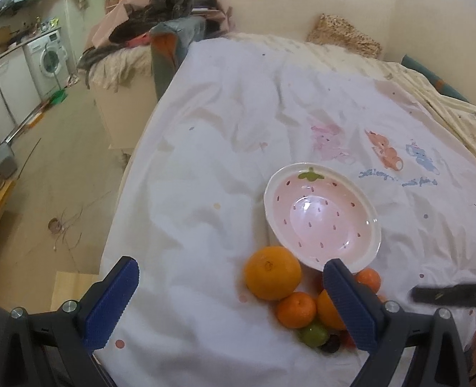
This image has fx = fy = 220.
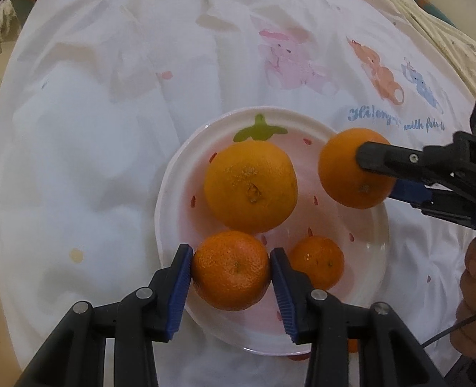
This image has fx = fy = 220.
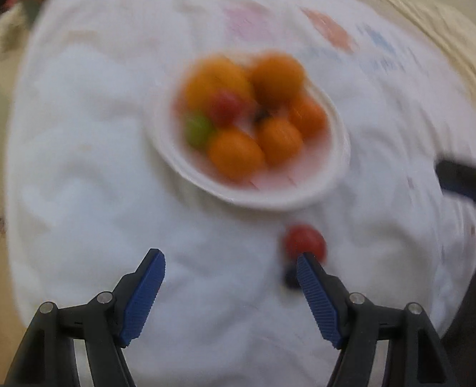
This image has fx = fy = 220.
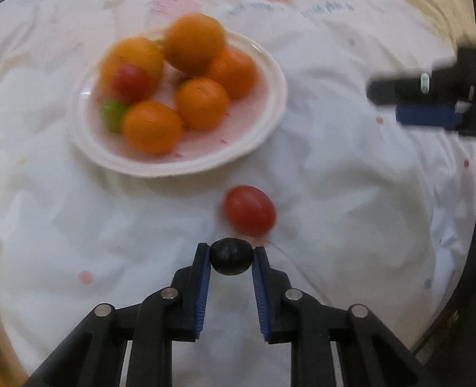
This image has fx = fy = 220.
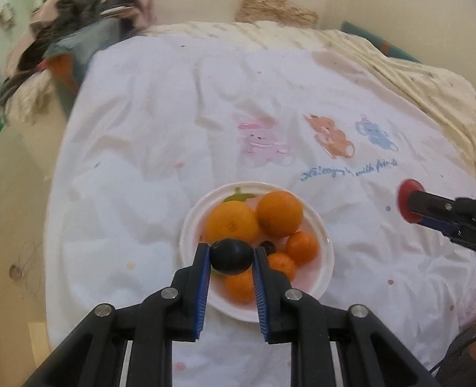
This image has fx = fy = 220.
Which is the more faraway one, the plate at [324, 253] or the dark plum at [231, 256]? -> plate
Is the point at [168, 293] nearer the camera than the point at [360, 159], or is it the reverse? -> point at [168, 293]
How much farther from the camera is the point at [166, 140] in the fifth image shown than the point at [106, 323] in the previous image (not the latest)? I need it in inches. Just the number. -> 12.1
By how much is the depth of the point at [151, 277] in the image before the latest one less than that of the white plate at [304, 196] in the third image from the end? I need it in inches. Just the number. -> 1.3
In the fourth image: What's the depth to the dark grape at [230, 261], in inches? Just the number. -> 4.2
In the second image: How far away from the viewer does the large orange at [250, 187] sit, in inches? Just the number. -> 5.1
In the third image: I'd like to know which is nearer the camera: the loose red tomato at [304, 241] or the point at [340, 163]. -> loose red tomato at [304, 241]
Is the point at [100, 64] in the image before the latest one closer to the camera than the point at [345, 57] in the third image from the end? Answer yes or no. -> yes
